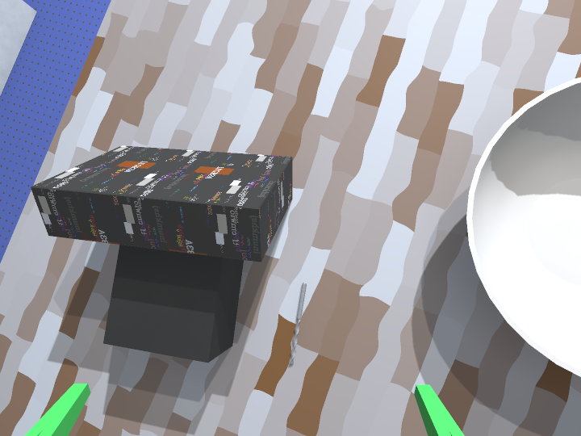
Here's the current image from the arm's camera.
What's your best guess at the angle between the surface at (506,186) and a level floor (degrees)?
38
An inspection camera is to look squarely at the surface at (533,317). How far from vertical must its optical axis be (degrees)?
49
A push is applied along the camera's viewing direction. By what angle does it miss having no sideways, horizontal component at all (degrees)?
12
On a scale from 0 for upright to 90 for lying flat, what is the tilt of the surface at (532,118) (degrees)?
27
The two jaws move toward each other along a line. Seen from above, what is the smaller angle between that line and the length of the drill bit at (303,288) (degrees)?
81
